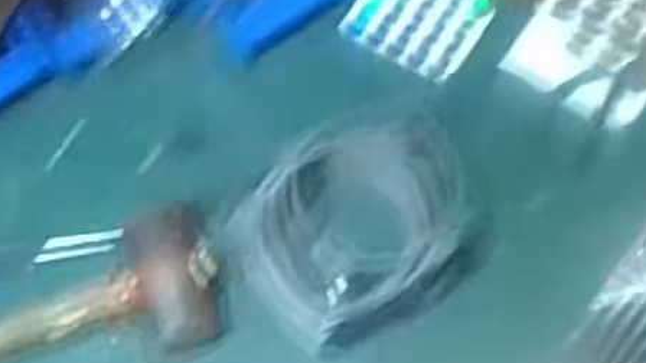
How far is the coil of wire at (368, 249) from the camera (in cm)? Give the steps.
Edges: (241, 283), (465, 172)
True size ≈ 17.1 cm
Size in the image = √((465 - 241)² + (283 - 172)²) = 250 px
Focal length ≈ 1110 px
Depth = focal length · true size / size in the image = 1110 · 17.1 / 250 = 75.9 cm
